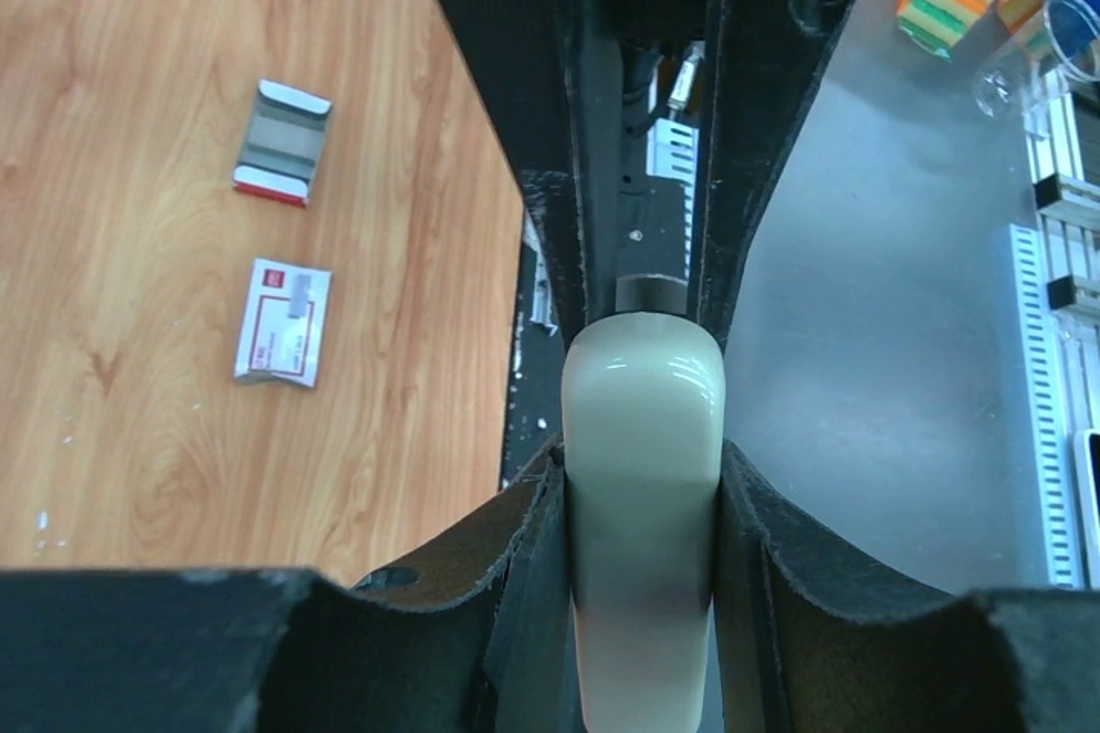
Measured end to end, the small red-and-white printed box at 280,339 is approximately 6.5 cm.
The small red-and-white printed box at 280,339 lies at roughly 35.4 cm from the camera.
